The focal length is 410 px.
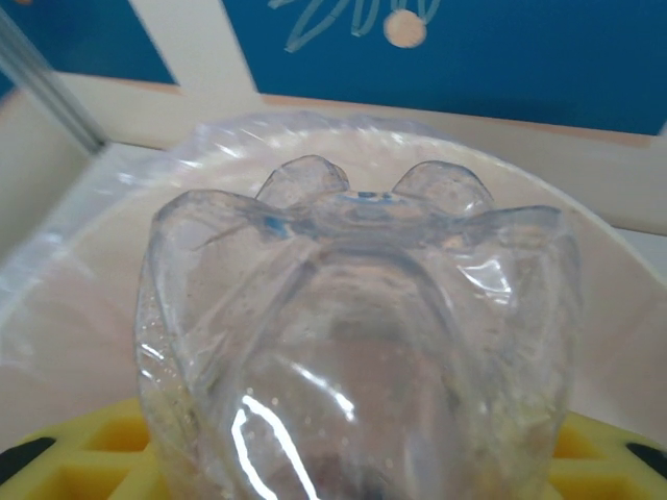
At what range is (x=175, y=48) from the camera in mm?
486

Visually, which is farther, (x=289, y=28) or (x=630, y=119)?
(x=289, y=28)

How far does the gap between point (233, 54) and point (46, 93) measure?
0.386 metres

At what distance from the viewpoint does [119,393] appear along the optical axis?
22.0 cm

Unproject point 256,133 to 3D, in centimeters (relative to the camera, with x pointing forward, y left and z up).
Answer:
(19.0, 3.5, 5.4)

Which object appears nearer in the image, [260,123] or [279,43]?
[260,123]

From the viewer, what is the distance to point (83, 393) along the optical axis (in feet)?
0.656

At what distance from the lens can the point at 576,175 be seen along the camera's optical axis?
1.387 ft

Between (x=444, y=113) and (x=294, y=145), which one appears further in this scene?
(x=444, y=113)

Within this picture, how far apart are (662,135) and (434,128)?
201 millimetres

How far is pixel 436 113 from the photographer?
0.425 m

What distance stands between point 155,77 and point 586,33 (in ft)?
1.624

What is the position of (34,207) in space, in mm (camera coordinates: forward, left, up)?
(680, 497, 71)

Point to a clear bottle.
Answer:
(354, 333)

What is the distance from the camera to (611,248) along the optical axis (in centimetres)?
13.9

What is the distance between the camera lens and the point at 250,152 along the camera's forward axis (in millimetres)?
194

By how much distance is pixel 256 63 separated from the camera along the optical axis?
45.8cm

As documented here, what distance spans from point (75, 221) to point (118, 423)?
0.470 ft
